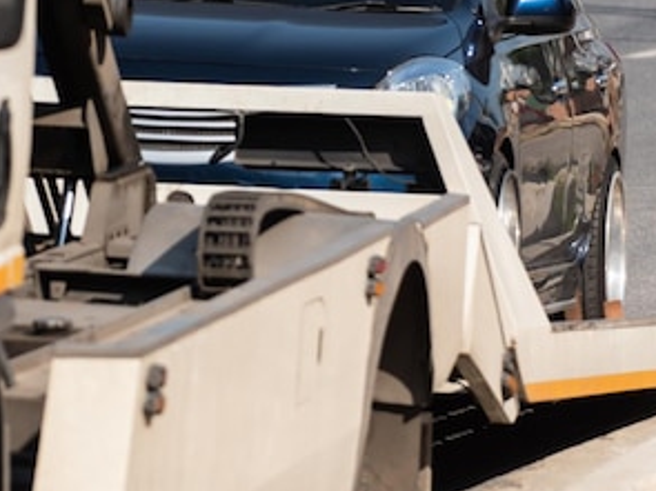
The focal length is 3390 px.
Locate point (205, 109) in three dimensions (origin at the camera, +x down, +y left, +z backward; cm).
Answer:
(-41, 37, -1037)

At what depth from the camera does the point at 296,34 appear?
36.6 feet

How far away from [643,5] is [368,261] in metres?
26.0

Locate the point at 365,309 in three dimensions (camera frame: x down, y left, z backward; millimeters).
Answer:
(152, -89, -8000)

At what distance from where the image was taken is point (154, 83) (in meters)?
10.3

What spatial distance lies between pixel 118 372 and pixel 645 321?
4.90 metres

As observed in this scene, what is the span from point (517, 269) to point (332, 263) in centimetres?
217

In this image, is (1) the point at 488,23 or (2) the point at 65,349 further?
(1) the point at 488,23

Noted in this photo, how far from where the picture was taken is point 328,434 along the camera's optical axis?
786cm

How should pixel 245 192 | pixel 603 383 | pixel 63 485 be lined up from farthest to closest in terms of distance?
pixel 603 383, pixel 245 192, pixel 63 485

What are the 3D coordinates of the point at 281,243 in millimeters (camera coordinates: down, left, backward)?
(-5, 111, -8073)

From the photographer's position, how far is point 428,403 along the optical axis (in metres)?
8.87

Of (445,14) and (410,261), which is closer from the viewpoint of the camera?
(410,261)

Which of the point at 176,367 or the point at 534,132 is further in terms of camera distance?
the point at 534,132

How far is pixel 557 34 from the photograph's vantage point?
1195 cm

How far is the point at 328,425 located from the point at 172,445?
3.97 ft

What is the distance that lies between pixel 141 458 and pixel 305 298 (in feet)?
3.72

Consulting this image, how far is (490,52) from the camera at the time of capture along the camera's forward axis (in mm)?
11638

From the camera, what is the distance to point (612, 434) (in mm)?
11656

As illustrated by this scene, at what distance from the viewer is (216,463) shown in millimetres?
7031

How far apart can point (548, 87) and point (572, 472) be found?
73.6 inches

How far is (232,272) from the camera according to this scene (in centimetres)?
776

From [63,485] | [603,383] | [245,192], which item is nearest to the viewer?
[63,485]
